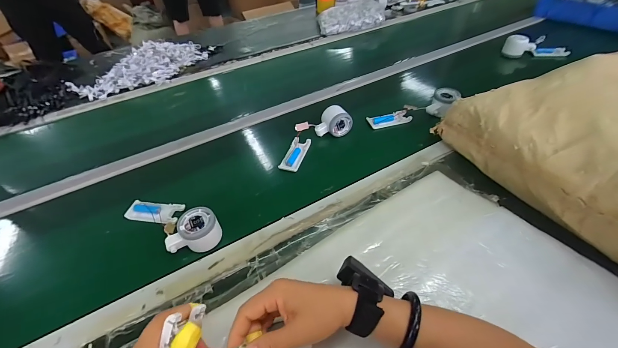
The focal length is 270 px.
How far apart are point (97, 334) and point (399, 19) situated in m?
1.37

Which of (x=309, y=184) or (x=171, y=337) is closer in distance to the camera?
(x=171, y=337)

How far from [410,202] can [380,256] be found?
124 millimetres

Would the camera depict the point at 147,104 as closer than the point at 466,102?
No

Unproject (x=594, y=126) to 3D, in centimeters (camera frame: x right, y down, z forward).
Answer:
(40.9, -6.8, 38.8)

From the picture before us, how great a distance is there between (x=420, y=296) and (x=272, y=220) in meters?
0.26

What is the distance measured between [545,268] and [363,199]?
0.978 ft

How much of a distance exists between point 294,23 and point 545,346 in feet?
4.36

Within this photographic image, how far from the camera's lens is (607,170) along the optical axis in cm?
35.6

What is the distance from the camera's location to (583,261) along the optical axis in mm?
395

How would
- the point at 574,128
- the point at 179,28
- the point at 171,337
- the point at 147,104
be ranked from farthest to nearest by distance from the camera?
the point at 179,28 → the point at 147,104 → the point at 574,128 → the point at 171,337

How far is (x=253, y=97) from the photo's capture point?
838 millimetres

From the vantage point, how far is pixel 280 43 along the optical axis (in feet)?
3.47

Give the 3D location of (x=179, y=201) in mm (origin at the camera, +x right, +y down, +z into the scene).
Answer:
(-249, 53, 521)

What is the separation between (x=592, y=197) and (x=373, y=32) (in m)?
0.94

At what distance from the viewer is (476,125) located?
49.9 centimetres

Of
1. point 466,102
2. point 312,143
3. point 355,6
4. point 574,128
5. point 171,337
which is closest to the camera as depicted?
point 171,337

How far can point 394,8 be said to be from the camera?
1.23 m

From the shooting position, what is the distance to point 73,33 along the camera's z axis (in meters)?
1.82

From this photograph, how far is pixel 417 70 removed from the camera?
1.75 meters

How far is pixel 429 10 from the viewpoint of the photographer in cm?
119.6

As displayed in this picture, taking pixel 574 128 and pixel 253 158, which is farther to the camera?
pixel 253 158

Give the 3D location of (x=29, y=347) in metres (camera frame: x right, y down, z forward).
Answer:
(-0.374, 0.232, 0.363)
